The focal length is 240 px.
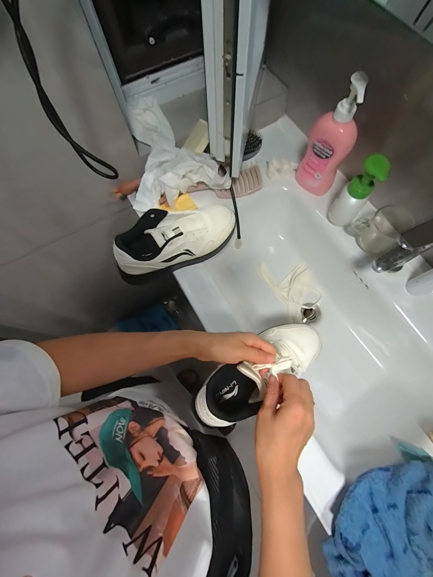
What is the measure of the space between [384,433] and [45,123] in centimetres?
87.7

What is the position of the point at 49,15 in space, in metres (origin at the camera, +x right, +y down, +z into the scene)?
(-0.221, -0.362, 0.343)

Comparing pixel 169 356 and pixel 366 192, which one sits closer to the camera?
pixel 169 356

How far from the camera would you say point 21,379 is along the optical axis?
9.53 inches

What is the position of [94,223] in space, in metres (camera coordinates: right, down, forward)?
(-0.330, -0.175, 0.666)

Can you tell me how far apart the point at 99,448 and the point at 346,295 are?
0.668 meters

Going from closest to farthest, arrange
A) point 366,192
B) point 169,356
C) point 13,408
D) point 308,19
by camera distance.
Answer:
point 13,408 < point 169,356 < point 366,192 < point 308,19

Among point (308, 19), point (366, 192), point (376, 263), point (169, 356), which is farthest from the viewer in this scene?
point (308, 19)

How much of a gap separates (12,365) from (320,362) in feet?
2.154

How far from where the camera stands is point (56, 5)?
1.094 feet

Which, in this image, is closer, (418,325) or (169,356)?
(169,356)

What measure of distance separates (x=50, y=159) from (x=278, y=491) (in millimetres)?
675

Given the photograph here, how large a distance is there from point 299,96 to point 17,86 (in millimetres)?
591

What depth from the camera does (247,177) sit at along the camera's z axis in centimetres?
61.9

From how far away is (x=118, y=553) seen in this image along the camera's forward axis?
0.183 meters

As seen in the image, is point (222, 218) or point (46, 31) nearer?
point (46, 31)

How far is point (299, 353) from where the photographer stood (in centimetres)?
44.4

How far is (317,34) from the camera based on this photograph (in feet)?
1.752

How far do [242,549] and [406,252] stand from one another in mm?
551

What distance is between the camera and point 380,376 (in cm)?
56.2

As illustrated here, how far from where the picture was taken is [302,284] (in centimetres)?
65.3

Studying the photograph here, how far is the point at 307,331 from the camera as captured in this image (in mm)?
468

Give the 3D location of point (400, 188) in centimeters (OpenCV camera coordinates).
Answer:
(42.2, -22.8, 54.7)
